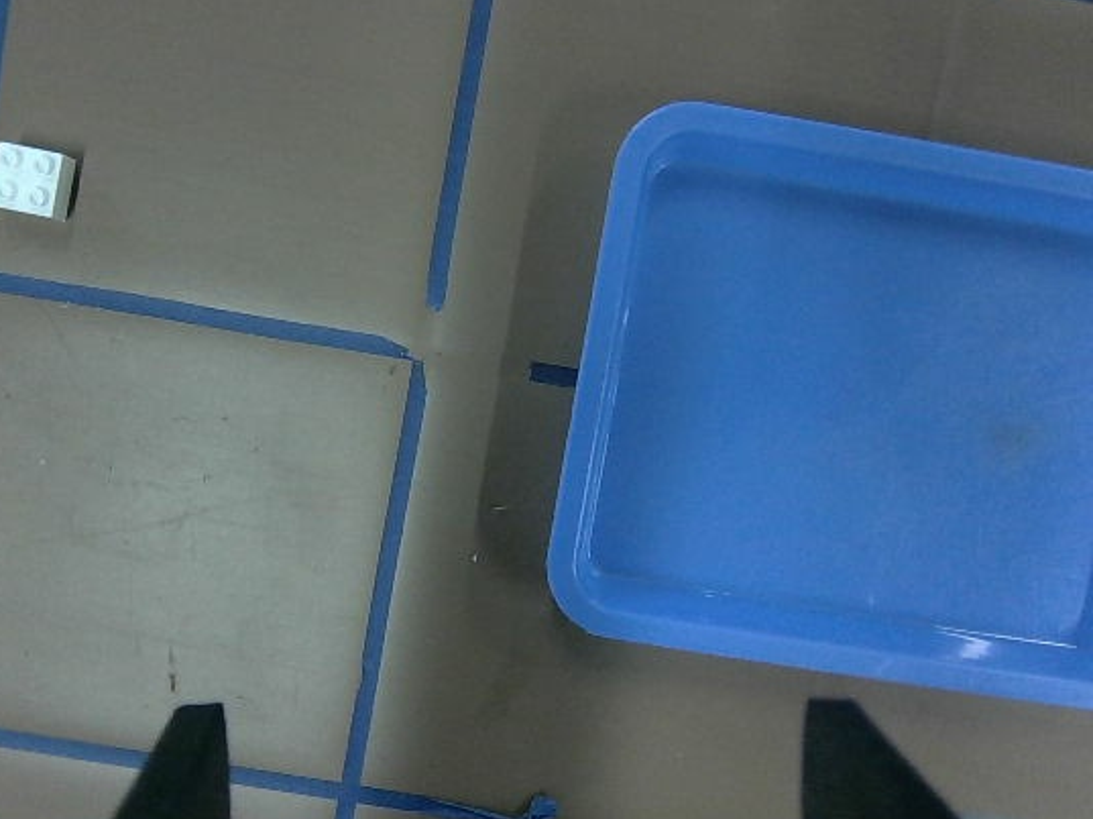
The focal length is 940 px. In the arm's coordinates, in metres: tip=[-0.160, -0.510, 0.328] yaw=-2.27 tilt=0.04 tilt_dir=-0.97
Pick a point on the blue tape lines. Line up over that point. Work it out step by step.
Blue tape lines: pixel (178, 310)
Going straight down, the gripper lands at: (464, 438)
Error right in the image ≈ -0.148 m
Error up in the image ≈ 0.069 m
Image right, in the arm's axes = (cos(yaw), sin(yaw)) = (cos(-2.27), sin(-2.27)) = (-0.644, -0.765)
Image up, in the arm's axes = (-sin(yaw), cos(yaw)) = (0.765, -0.644)
Move = error right * image right + error up * image up = -0.148 * (-0.644, -0.765) + 0.069 * (0.765, -0.644) = (0.148, 0.069) m
Goal = tip + move = (-0.160, -0.510) + (0.148, 0.069) = (-0.012, -0.441) m
Length of the move = sqrt(0.148^2 + 0.069^2) = 0.163 m
Lined up to begin with (within 0.02 m)? 0.163 >= 0.02, so no
